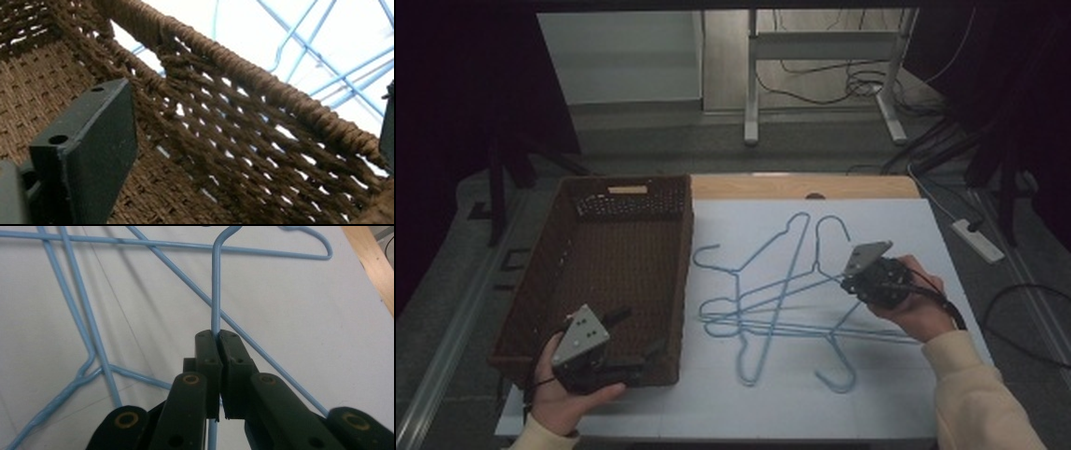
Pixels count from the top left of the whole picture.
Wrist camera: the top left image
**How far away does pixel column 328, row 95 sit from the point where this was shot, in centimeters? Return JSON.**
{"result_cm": 30.2}

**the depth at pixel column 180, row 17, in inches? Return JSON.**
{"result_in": 16.5}

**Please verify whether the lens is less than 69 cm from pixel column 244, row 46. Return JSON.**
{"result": true}

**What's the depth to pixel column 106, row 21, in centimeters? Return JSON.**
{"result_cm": 26.3}

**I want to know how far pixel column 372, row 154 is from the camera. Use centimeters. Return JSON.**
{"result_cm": 10.8}

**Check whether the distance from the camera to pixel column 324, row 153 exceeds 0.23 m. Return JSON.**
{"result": false}

